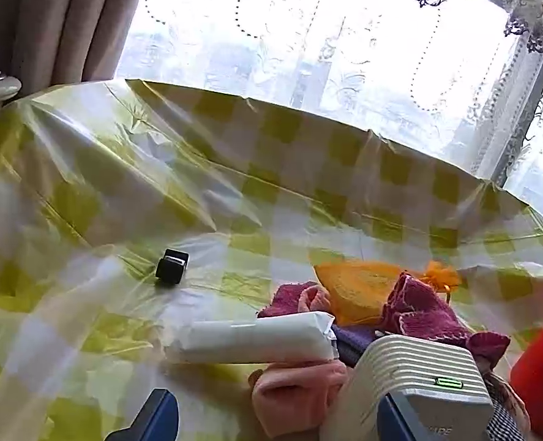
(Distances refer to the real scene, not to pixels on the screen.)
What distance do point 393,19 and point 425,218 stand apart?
37.4 cm

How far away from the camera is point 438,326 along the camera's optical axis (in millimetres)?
273

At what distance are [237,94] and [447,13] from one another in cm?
41.4

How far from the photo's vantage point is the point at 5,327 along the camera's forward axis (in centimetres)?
23.6

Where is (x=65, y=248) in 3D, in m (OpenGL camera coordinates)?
(-0.205, -0.021, -0.339)

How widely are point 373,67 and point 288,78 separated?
15.8 centimetres

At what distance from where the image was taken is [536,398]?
0.317m

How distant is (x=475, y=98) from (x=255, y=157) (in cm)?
44.9

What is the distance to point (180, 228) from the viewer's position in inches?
18.44

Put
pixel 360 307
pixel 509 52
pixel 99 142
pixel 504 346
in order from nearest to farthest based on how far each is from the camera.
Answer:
1. pixel 504 346
2. pixel 360 307
3. pixel 99 142
4. pixel 509 52

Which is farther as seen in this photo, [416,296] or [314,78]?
[314,78]

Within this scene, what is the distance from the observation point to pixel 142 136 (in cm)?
50.1

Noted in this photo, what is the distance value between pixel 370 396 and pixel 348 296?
5.98 inches

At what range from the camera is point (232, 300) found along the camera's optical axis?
397 mm

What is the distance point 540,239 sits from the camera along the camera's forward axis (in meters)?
0.582

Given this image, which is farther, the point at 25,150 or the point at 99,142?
the point at 99,142

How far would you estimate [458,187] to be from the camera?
668mm

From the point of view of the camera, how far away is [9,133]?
0.287m

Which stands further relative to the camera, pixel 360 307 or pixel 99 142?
pixel 99 142

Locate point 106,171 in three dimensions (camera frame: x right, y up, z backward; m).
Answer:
(-0.180, 0.059, -0.390)

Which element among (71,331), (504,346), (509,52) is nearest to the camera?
(504,346)

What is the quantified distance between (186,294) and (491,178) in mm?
692

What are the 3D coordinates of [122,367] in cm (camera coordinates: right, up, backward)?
(-12.4, -11.6, -27.7)
